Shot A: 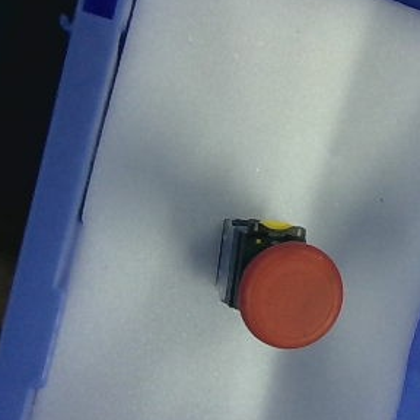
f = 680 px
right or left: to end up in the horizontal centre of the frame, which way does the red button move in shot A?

left

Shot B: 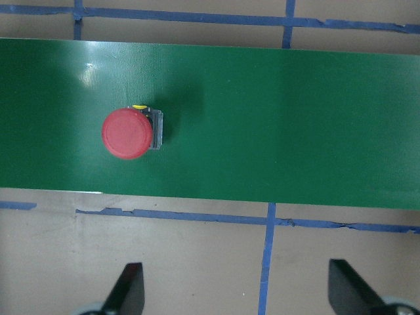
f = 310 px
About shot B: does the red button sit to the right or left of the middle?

left

